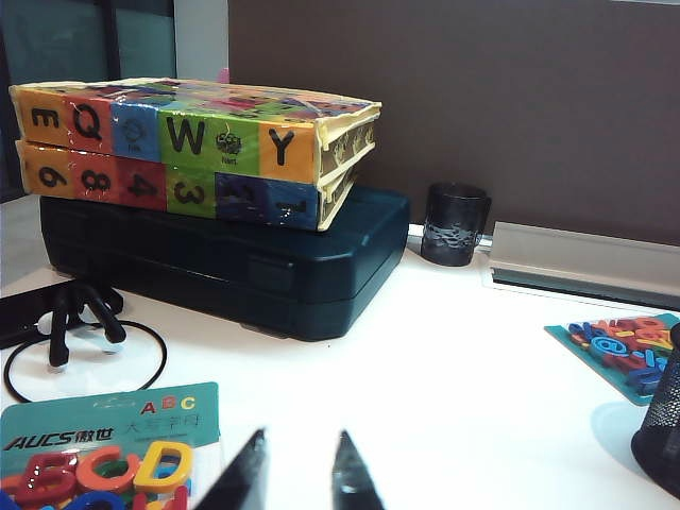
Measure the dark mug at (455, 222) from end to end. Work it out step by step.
Physical size ≈ 12.0 cm
Edge pixels: (448, 264), (462, 184)
Apparent size = √((462 − 448)² + (264 − 184)²) = 81 px
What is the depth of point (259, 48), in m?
0.676
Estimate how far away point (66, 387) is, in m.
0.372
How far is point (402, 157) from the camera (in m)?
0.699
